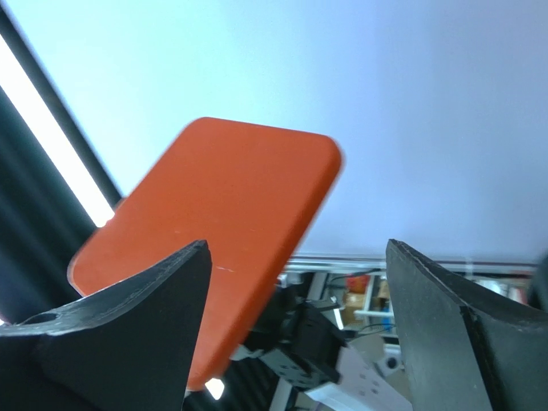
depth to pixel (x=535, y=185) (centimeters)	54.8
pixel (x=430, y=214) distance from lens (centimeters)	64.7
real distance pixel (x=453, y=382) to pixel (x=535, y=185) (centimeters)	60.3
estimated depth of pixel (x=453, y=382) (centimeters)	7.8
